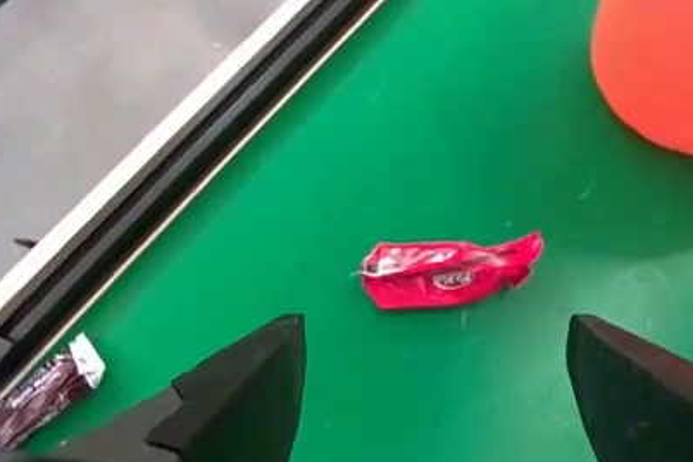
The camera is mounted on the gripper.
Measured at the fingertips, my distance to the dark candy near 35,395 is 23.7 cm.
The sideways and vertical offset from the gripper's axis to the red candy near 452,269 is 1.7 cm right and 4.6 cm down.
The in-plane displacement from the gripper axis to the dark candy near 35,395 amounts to 17.8 cm left and 9.8 cm down.
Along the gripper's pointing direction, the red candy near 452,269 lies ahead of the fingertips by 15.0 cm.
